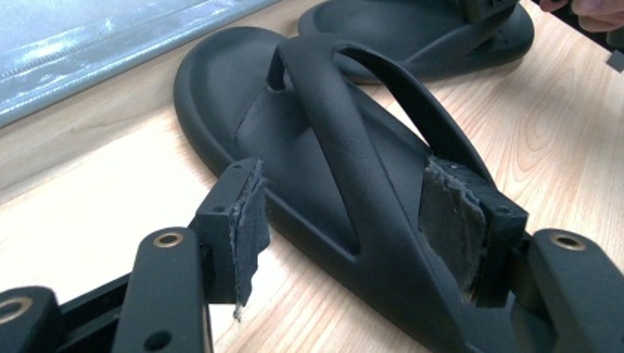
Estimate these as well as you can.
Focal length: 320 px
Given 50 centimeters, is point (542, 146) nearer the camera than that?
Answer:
Yes
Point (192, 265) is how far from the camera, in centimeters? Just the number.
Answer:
6.1
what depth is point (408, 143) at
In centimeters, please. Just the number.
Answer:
20.3
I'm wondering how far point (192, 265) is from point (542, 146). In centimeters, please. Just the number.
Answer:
31.5
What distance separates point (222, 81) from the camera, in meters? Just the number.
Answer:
0.203
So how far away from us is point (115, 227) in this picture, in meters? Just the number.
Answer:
0.158
